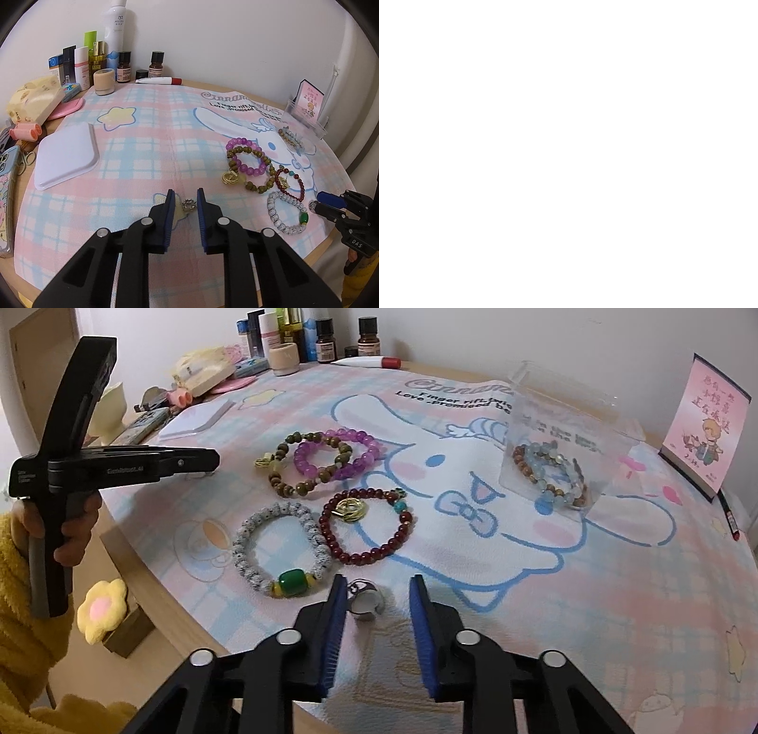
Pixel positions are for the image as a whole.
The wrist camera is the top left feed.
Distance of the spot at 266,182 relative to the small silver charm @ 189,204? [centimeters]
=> 10.9 cm
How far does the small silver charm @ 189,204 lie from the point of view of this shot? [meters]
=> 0.129 m
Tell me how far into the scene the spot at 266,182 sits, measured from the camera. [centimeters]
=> 16.9 cm
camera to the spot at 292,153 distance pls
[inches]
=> 9.3 in
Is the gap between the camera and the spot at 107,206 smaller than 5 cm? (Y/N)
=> N
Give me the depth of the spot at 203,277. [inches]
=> 3.4 in
